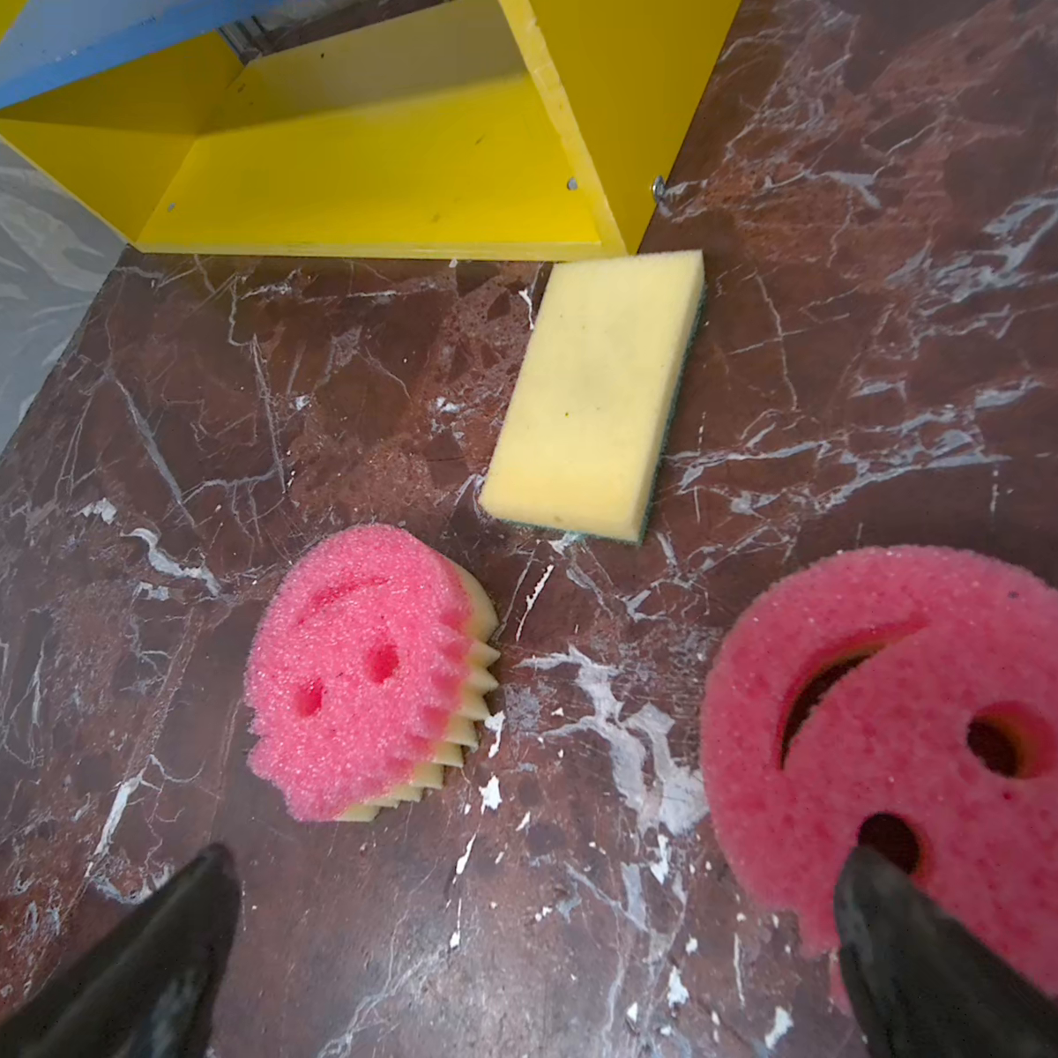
Question: Please tell me how long the yellow sponge seen at (577,450) is. (in centimeters) Leave out the unit.
Answer: 11.5

